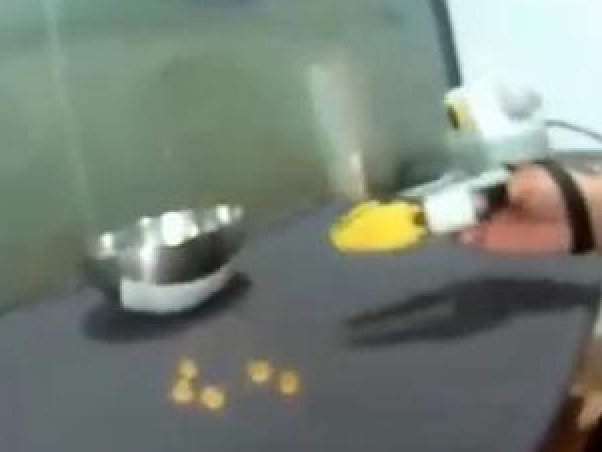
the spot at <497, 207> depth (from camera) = 29.4 cm.
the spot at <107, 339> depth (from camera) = 40.0 cm.
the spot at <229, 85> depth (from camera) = 87.4 cm.
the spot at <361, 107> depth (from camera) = 115.2 cm.
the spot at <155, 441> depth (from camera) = 23.0 cm.
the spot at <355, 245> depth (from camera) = 30.0 cm.
